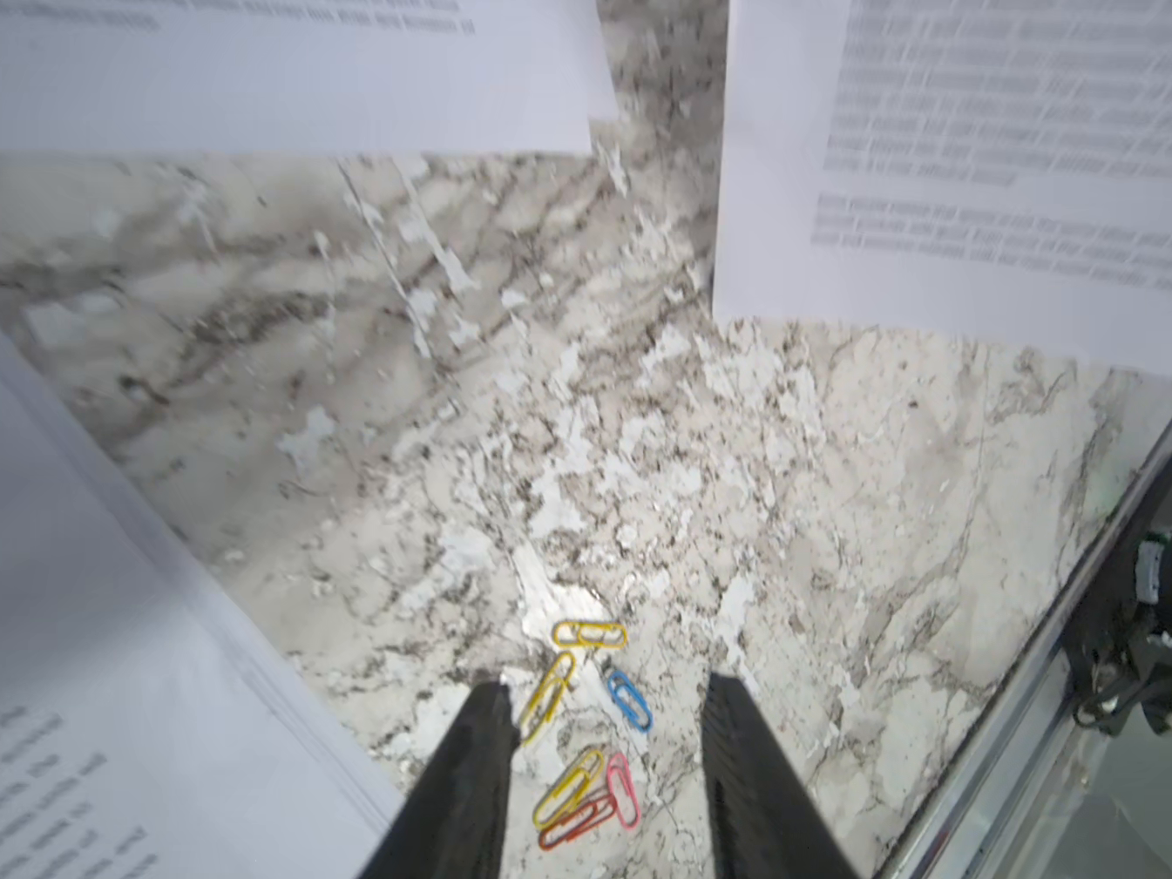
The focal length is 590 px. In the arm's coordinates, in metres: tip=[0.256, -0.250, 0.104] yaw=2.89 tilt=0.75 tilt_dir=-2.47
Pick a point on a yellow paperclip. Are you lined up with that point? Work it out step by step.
Yellow paperclip: at (579, 775)
Spot straight below the gripper: (446, 587)
Gap right in the image: about 0.046 m
Gap up in the image: about -0.061 m
Image right, in the arm's axes = (cos(yaw), sin(yaw)) = (cos(2.89), sin(2.89)) = (-0.969, 0.249)
Image up, in the arm's axes = (-sin(yaw), cos(yaw)) = (-0.249, -0.969)
Move = gap right * image right + gap up * image up = 0.046 * (-0.969, 0.249) + (-0.061) * (-0.249, -0.969) = (-0.029, 0.071) m
Target = tip + move = (0.256, -0.250) + (-0.029, 0.071) = (0.227, -0.179) m
Distance to move = sqrt((-0.029)^2 + 0.071^2) = 0.077 m
Lined up (within 0.02 m)? 0.077 >= 0.02, so no
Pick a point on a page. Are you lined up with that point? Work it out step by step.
Page: at (1078, 61)
Spot straight below the gripper: (446, 587)
Gap right in the image: about 0.120 m
Gap up in the image: about 0.126 m
Image right, in the arm's axes = (cos(yaw), sin(yaw)) = (cos(2.89), sin(2.89)) = (-0.969, 0.249)
Image up, in the arm's axes = (-sin(yaw), cos(yaw)) = (-0.249, -0.969)
Move = gap right * image right + gap up * image up = 0.120 * (-0.969, 0.249) + 0.126 * (-0.249, -0.969) = (-0.148, -0.092) m
Target = tip + move = (0.256, -0.250) + (-0.148, -0.092) = (0.108, -0.342) m
Distance to move = sqrt((-0.148)^2 + (-0.092)^2) = 0.174 m
Lined up (within 0.02 m)? 0.174 >= 0.02, so no
